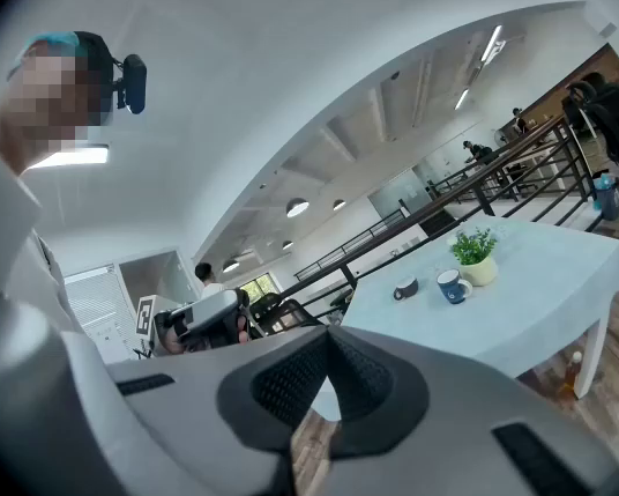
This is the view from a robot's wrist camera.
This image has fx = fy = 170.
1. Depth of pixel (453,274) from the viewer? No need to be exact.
Around 45 cm.
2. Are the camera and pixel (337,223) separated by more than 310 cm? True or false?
True.
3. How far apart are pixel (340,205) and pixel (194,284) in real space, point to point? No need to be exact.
Around 518 cm, point to point.
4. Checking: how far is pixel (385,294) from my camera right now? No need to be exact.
That's 88 cm.
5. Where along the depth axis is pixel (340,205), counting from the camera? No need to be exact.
Approximately 617 cm.
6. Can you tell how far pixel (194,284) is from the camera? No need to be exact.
Roughly 240 cm.
